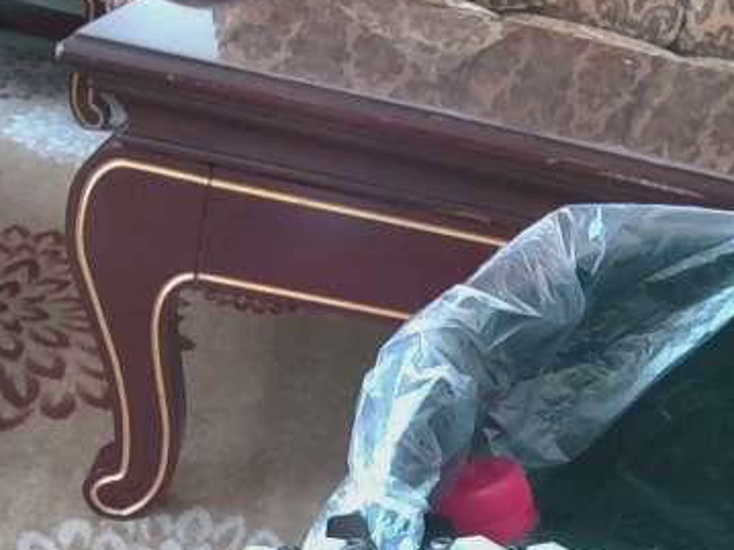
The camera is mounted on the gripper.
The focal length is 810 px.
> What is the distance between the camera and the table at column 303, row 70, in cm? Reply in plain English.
Estimated at 67.2 centimeters.
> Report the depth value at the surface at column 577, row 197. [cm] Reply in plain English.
I'd estimate 68.5 centimeters.
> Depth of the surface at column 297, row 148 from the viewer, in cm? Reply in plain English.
About 67.9 centimeters from the camera.
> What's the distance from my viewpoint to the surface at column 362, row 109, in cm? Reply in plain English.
63.9 centimeters, roughly.
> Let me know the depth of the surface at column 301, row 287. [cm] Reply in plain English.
Maybe 74.4 centimeters.
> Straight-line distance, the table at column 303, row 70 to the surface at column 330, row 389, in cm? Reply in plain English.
Straight line: 61.3 centimeters.
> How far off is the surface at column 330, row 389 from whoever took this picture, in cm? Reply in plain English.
The depth is 118.4 centimeters.
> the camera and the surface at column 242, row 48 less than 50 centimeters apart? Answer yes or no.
no
